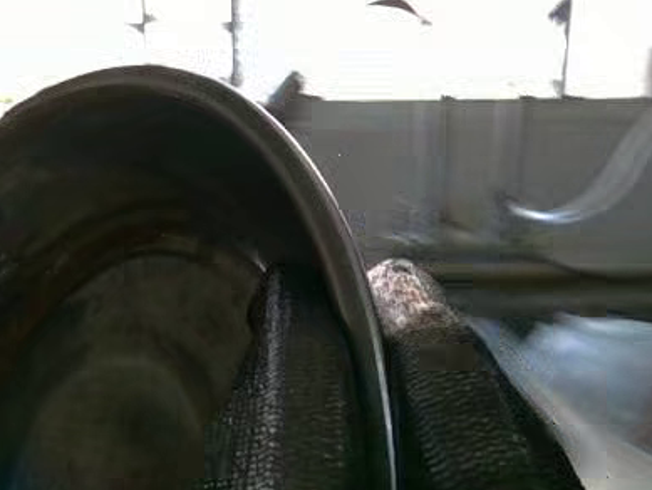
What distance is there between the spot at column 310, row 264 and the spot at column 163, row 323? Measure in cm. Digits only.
7.4

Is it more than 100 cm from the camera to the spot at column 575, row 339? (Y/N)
N

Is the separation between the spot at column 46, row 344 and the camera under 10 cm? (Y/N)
N

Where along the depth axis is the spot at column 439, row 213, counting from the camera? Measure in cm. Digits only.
78.2

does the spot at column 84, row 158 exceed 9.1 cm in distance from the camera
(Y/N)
Y

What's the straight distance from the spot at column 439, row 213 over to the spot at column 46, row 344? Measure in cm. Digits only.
64.6

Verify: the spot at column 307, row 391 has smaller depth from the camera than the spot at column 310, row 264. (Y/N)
Y

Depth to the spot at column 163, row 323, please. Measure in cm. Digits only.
15.3

